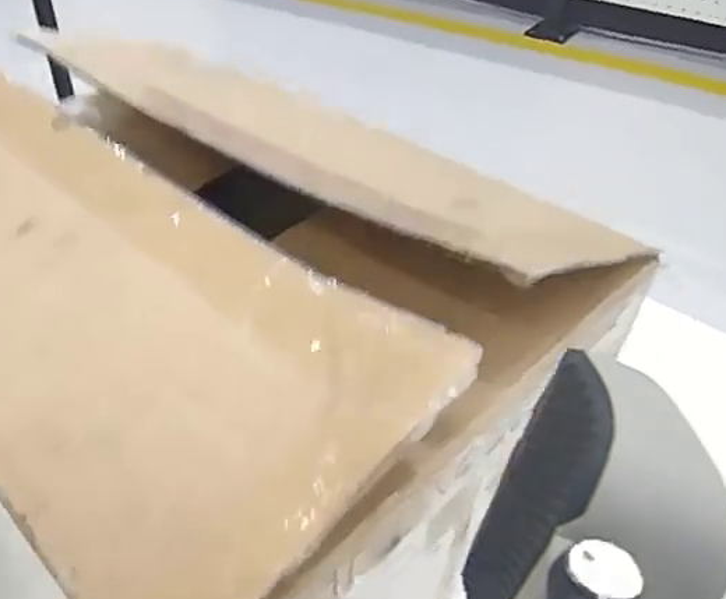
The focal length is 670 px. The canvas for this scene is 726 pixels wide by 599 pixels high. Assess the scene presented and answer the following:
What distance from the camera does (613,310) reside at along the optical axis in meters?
0.27

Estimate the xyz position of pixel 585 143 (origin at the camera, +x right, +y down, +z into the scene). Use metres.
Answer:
(0.558, -0.385, 1.913)

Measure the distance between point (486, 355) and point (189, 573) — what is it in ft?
0.41

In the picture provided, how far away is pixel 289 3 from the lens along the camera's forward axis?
2636 mm

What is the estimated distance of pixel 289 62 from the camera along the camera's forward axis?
2.24 metres

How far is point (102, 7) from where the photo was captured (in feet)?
8.53

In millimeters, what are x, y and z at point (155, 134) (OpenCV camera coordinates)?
(-113, -84, 353)

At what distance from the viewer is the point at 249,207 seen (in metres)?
0.33

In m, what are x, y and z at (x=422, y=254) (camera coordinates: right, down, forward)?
(0.020, -0.014, 0.285)

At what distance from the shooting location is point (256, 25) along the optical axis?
96.85 inches

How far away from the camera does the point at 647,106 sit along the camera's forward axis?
207.3 centimetres

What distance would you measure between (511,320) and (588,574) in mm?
176

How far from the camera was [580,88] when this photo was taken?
2.15 m

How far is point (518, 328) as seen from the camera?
0.829 feet
